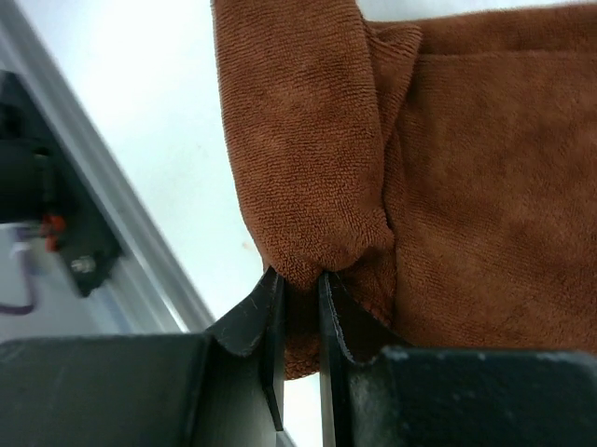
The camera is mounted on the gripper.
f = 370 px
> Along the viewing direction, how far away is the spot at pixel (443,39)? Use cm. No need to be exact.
13
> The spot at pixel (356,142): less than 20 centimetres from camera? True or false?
true
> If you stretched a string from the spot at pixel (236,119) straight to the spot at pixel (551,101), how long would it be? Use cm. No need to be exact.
10
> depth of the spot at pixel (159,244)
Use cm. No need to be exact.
25
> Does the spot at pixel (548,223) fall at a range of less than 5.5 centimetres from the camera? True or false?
false
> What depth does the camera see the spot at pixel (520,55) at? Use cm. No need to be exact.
12
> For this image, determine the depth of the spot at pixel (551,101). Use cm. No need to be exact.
12
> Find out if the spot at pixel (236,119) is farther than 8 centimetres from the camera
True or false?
true
